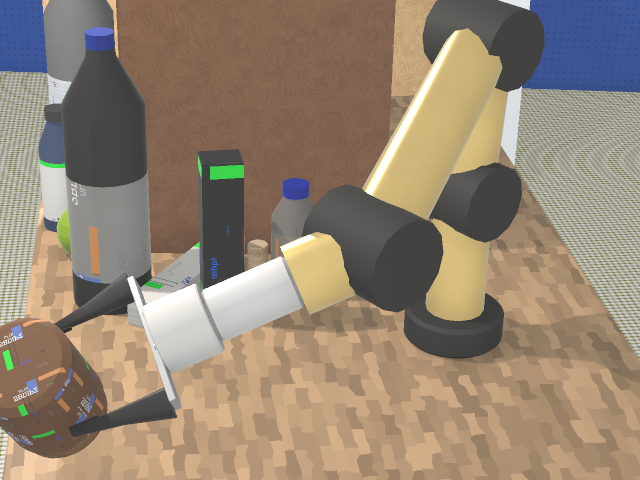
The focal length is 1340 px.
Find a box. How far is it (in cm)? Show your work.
Location: (220, 215)
Edge pixels: (199, 220), (243, 220)
Apparent size = 243 − 199 = 44 px
Physical size ≈ 4.7 cm
Depth = focal length × physical size / apparent size = 1340 × 4.7 / 44 = 143.1 cm
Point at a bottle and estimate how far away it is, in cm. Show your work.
Location: (105, 172)
Edge pixels: (65, 169), (146, 163)
Apparent size = √((146 − 65)² + (169 − 163)²) = 81 px
Physical size ≈ 8.5 cm
Depth = focal length × physical size / apparent size = 1340 × 8.5 / 81 = 140.6 cm
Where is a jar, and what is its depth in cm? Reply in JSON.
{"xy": [46, 388], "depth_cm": 104.9}
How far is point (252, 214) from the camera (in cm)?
159.2
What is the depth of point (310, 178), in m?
1.572
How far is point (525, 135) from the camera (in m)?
4.459
